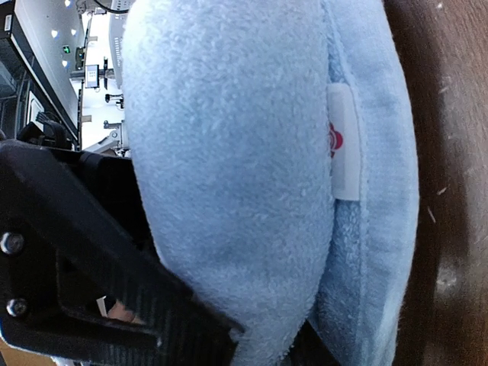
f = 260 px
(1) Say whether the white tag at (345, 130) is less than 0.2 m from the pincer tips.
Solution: yes
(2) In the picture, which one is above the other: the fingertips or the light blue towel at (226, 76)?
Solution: The light blue towel at (226, 76) appears above the fingertips in the picture.
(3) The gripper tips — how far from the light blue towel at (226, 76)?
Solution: That's about 0.087 m.
